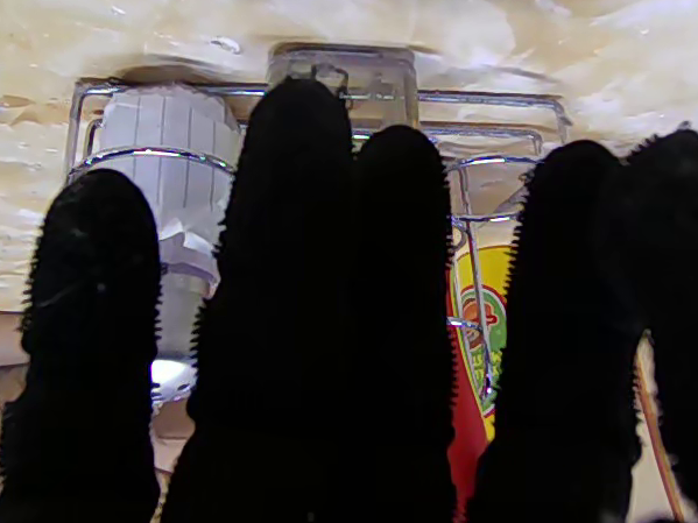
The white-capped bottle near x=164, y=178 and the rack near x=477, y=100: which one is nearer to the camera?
the white-capped bottle
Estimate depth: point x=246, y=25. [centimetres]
18.1 cm
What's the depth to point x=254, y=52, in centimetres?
19.5 cm
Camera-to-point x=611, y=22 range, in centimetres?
18.2 cm
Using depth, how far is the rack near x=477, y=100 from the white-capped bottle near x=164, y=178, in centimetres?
11.0 cm
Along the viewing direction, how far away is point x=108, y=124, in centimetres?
20.1 cm
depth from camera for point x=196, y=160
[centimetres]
19.2 cm
